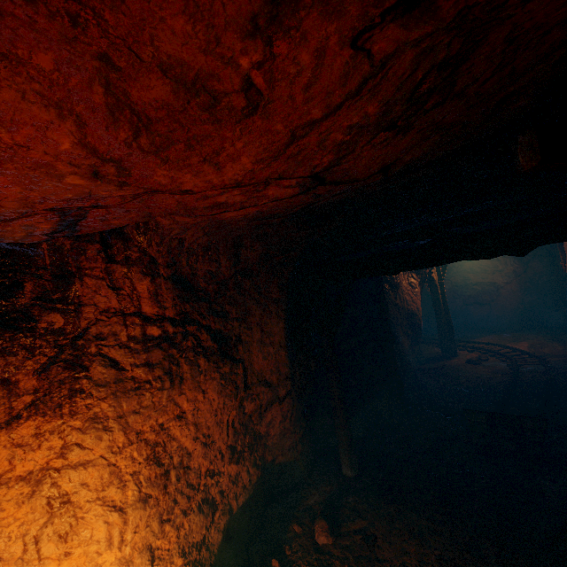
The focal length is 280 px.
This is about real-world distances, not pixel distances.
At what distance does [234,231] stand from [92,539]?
3.51 meters

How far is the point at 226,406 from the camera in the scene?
13.7ft

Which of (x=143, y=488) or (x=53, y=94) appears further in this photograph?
(x=143, y=488)

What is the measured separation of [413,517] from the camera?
419 cm

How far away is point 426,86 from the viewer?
1.24 metres

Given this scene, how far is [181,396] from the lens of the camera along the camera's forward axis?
3.62 m

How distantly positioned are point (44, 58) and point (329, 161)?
1376 mm

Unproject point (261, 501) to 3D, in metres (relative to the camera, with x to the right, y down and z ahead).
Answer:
(-0.36, 3.64, 4.73)

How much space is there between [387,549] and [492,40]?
17.7 ft

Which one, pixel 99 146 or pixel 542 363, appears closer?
pixel 99 146

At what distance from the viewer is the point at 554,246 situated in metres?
12.7

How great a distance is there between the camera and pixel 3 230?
2.21m

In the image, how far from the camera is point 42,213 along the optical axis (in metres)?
1.98

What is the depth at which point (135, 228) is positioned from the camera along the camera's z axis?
9.31 ft

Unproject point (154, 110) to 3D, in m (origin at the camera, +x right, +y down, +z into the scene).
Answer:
(-0.54, -0.73, 1.20)

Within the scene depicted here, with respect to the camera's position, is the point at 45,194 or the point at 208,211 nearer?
the point at 45,194

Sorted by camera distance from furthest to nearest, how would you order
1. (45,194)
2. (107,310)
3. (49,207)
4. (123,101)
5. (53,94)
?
(107,310) → (49,207) → (45,194) → (123,101) → (53,94)

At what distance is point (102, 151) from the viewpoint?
4.45 feet

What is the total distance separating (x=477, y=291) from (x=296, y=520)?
14390 millimetres

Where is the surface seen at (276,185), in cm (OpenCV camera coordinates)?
(-5, -71, 206)

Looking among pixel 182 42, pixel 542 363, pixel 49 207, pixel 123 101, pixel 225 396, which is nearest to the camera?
pixel 182 42

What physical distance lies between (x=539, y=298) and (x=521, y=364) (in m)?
6.18

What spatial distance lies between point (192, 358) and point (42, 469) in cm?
168
